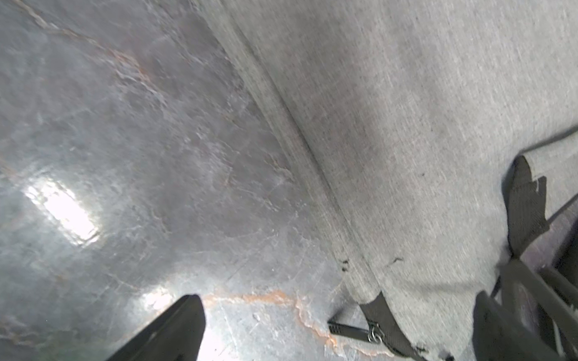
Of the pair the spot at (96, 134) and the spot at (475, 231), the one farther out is the spot at (475, 231).
